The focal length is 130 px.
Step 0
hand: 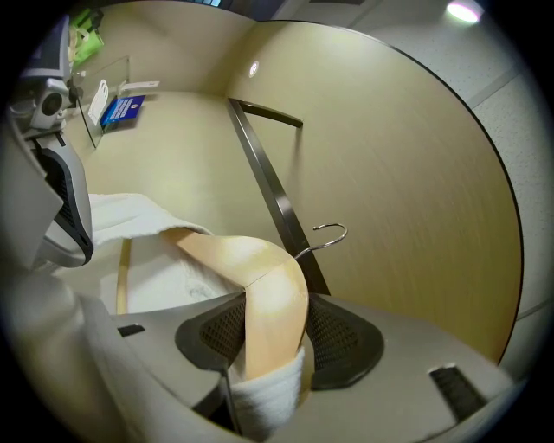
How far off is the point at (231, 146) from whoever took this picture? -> 20.4 inches.
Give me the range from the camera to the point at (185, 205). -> The camera is 13.4 inches from the point at (185, 205).
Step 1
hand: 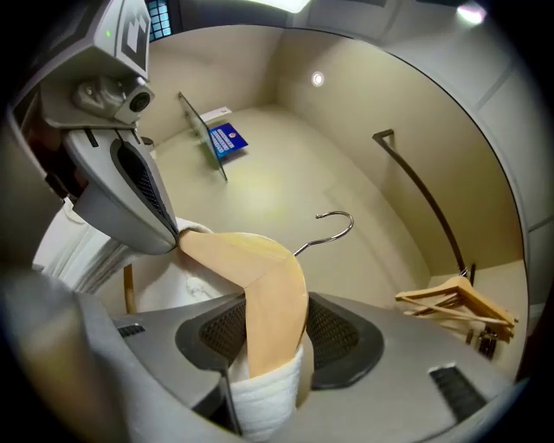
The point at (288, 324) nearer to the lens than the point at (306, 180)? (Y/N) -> Y
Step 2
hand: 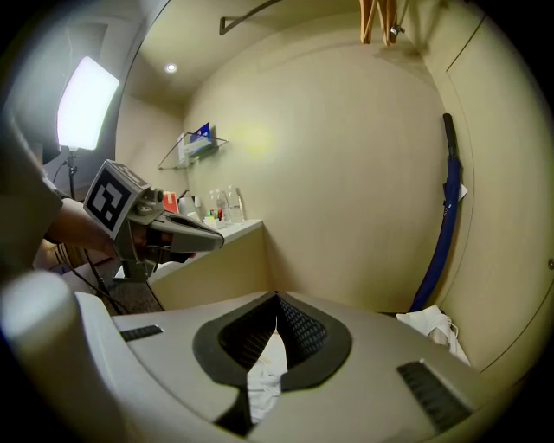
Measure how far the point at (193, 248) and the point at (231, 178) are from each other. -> 26.2 inches
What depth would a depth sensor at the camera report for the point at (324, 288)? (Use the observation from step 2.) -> About 25.4 inches from the camera.
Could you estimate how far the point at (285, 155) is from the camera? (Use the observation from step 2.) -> 21.7 inches, roughly.
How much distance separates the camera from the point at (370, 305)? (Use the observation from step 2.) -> Close to 21.1 inches.
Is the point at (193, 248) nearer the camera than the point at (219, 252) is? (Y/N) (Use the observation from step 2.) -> Y
